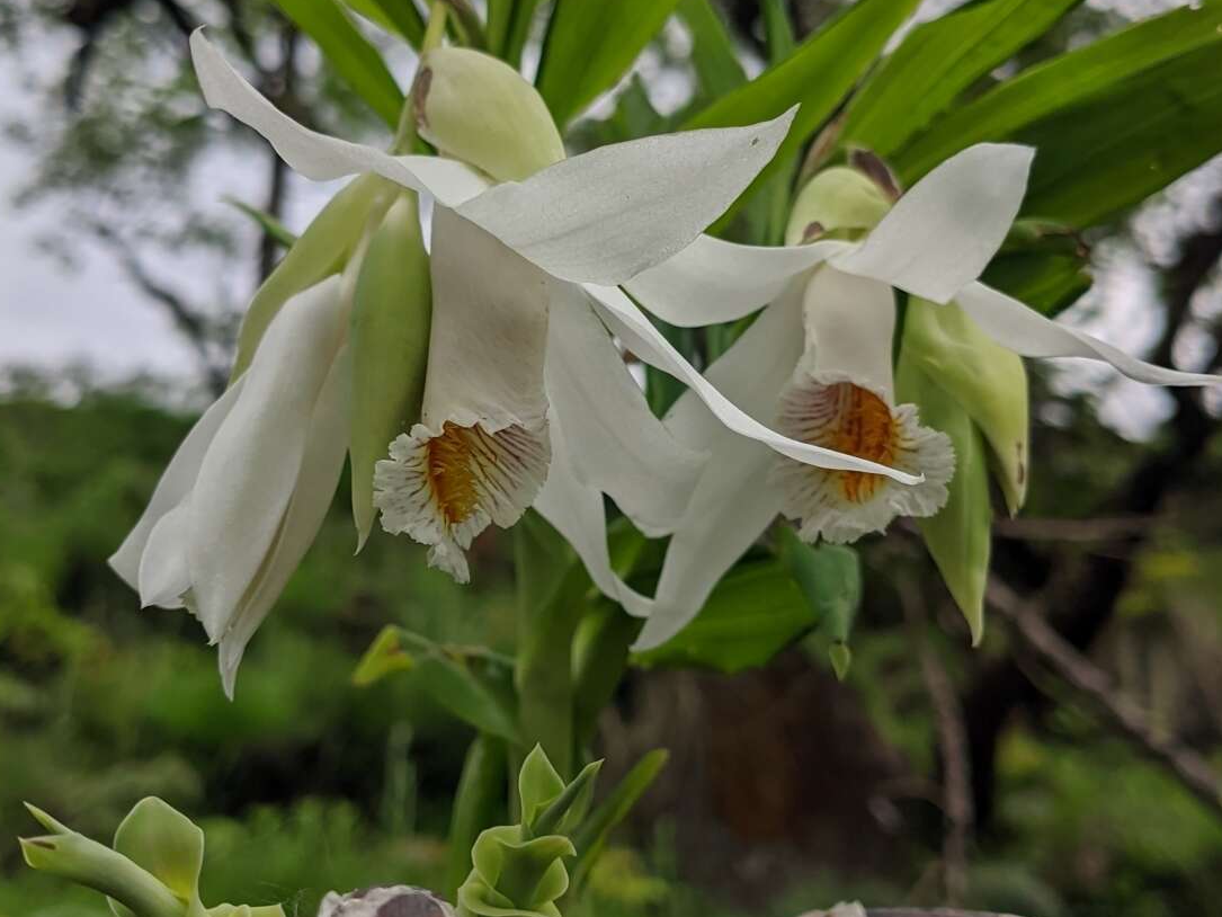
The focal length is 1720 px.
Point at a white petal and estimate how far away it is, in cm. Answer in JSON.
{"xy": [293, 522], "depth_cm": 24.0}
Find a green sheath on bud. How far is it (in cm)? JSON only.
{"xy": [383, 348], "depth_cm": 23.2}
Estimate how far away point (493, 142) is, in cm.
24.2
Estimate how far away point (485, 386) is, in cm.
23.6
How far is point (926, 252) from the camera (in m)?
0.240
